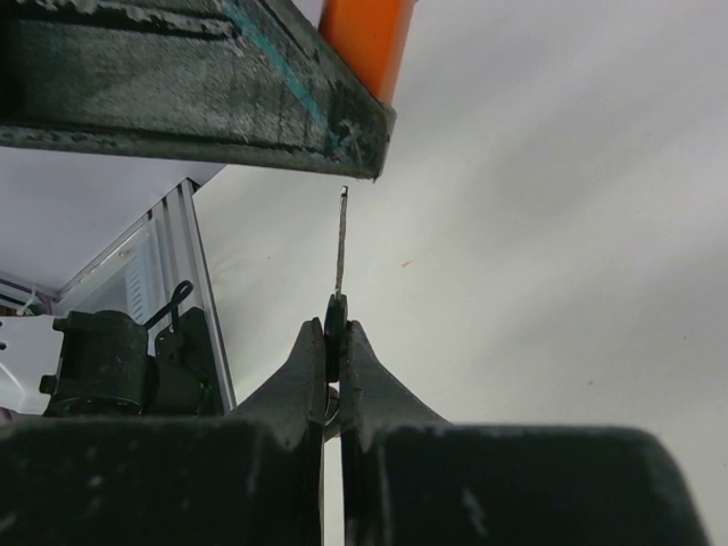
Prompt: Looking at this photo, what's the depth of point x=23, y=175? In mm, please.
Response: Maybe 566 mm.

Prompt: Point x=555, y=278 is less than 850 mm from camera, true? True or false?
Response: true

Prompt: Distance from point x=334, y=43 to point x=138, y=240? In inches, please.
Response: They're about 24.8 in apart.

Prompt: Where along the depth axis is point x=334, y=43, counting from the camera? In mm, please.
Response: 95 mm from the camera.

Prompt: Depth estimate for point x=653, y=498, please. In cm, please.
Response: I'd say 3.2 cm.

